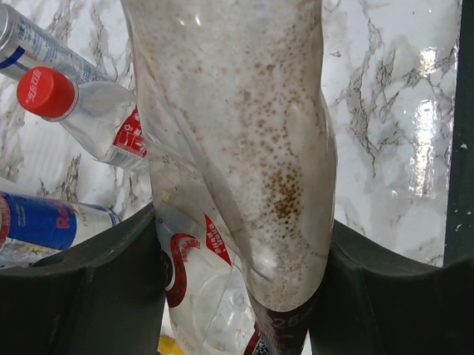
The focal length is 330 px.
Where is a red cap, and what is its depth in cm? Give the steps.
Position in the image: (46, 93)
Edge pixels: (35, 114), (56, 71)
Apparent size = sqrt((56 - 35)**2 + (114 - 71)**2) = 48 px
True size ~ 2.9 cm
Distance = focal length * true size / apparent size = 330 * 2.9 / 48 = 19.9 cm
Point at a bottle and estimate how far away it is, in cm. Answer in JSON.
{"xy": [95, 110], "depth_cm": 22.7}
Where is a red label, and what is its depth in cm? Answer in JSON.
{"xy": [129, 139], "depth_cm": 25.4}
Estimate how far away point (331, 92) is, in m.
0.315
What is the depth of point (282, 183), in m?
0.064
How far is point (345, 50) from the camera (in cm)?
32.2
